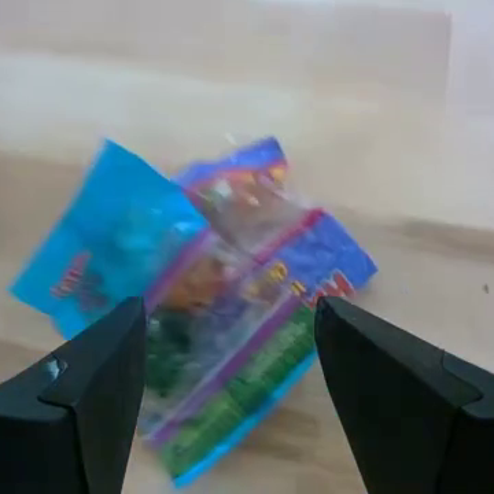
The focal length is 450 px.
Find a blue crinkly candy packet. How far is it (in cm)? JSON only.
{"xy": [128, 225], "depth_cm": 14.9}
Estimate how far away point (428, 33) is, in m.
0.177
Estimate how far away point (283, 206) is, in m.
0.157
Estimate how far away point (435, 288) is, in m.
0.157
